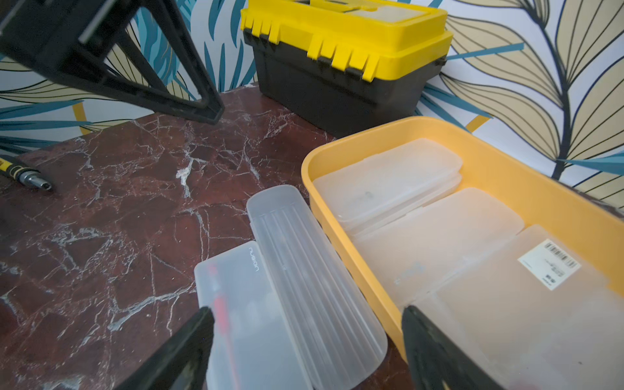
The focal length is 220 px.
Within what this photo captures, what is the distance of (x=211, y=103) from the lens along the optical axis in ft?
0.47

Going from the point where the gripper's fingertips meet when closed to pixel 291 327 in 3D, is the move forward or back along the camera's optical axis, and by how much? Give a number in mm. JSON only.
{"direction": "forward", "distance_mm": 100}

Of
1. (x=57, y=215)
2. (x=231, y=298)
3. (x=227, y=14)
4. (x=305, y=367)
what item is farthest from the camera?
(x=227, y=14)

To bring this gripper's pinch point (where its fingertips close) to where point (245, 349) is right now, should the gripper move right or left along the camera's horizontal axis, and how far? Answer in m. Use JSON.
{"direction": "left", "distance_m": 0.052}

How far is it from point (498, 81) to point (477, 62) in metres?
0.05

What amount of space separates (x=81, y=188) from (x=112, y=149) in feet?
0.31

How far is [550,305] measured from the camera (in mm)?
198

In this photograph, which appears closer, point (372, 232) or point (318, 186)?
point (372, 232)

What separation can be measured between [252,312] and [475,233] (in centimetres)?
25.6

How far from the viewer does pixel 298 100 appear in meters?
0.44

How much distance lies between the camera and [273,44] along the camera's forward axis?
0.39 meters

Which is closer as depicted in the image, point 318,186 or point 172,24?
point 172,24

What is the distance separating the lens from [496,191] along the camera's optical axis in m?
0.28

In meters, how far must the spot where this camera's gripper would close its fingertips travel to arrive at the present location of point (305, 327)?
0.12

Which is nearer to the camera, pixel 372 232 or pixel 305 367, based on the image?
pixel 305 367

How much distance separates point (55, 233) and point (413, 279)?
430 mm

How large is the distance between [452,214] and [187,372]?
0.30 m

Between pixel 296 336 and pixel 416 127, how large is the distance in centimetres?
30.9

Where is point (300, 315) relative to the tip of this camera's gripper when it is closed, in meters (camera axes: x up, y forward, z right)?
(-0.056, 0.108, -0.006)

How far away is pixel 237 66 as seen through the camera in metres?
0.61

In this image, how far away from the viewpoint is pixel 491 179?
11.29 inches

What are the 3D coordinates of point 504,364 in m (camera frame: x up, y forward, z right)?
(-0.126, 0.171, 0.155)

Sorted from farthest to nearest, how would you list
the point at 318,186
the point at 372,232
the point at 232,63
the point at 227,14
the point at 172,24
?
the point at 232,63
the point at 227,14
the point at 318,186
the point at 372,232
the point at 172,24

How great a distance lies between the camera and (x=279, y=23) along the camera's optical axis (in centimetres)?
36.2

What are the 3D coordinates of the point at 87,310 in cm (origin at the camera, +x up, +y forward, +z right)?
(-11.1, 22.0, -22.0)

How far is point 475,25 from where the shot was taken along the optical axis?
0.38 meters

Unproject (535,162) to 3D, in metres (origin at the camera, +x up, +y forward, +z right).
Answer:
(0.049, 0.394, 0.413)
